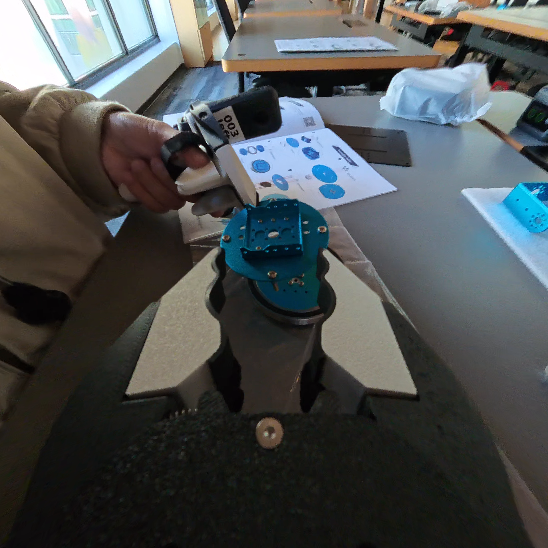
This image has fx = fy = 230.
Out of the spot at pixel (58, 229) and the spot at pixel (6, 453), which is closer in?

the spot at pixel (6, 453)

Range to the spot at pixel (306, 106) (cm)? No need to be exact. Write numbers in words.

forty-five centimetres

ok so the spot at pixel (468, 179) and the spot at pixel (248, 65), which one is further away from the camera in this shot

the spot at pixel (248, 65)

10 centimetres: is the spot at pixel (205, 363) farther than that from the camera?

no

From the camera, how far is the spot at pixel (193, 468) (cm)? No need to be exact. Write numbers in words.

four centimetres

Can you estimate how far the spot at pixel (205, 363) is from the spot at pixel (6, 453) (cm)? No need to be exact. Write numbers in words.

nineteen centimetres

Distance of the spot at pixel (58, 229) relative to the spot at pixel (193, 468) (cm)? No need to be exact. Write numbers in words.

twenty-seven centimetres

